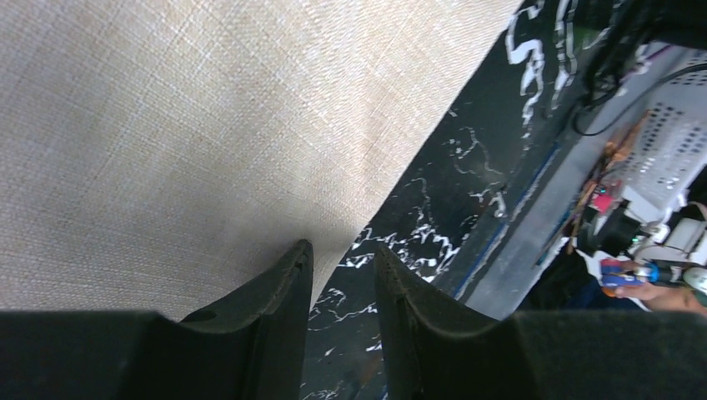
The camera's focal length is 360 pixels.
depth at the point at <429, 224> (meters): 0.23
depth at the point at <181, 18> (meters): 0.08
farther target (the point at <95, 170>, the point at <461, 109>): point at <461, 109>
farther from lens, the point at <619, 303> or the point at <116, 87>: point at <619, 303>
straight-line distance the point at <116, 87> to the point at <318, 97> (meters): 0.06
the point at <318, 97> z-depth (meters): 0.12
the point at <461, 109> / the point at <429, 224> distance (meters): 0.08
